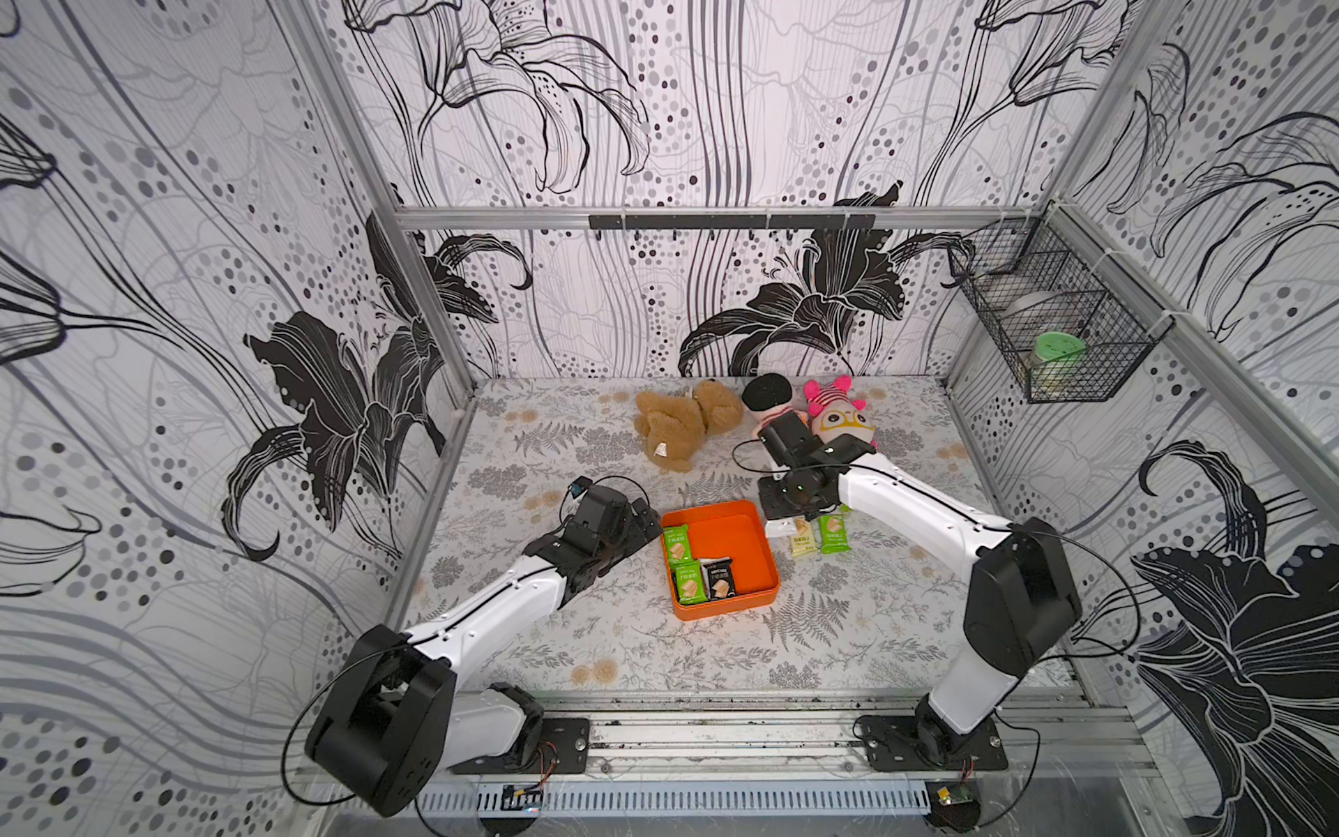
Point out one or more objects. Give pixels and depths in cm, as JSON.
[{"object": "green lidded cup", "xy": [1053, 369], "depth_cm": 82.9}, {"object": "brown teddy bear plush", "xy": [674, 430], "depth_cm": 101.2}, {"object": "white slotted cable duct", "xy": [800, 798], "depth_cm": 71.3}, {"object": "aluminium front rail", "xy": [713, 732], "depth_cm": 76.9}]
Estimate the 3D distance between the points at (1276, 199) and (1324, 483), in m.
0.330
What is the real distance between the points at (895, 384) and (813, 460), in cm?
71.3
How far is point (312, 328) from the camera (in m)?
0.754
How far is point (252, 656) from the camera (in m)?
0.673
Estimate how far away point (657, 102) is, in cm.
81.1
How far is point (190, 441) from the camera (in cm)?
57.3
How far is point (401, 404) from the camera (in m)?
1.012
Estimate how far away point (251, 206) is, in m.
0.644
